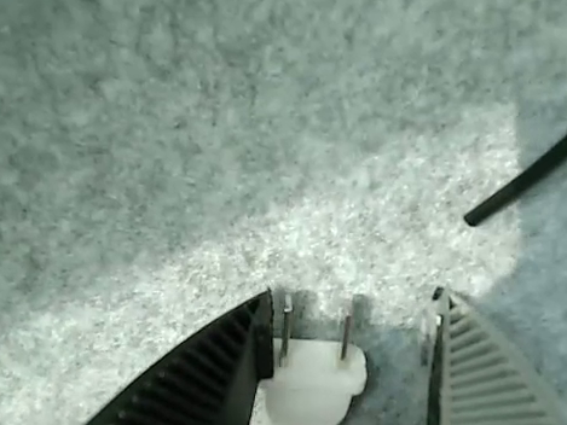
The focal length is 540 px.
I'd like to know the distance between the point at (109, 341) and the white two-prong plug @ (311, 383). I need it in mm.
48 mm
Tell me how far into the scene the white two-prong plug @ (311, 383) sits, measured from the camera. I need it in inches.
4.9 in
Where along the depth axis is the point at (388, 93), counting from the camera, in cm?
10.2 cm
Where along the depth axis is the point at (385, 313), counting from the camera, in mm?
119 mm
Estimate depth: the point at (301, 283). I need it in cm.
11.9 cm
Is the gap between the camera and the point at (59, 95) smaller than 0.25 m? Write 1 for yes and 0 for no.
1
